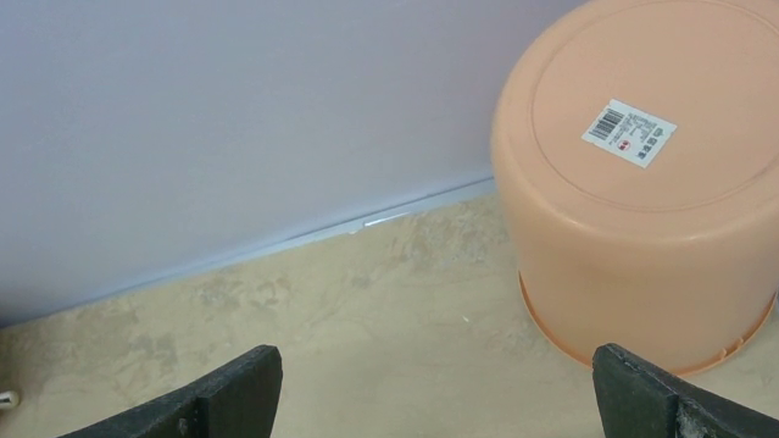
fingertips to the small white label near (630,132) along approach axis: 18 centimeters.
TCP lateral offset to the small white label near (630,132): 11 centimeters to the right.
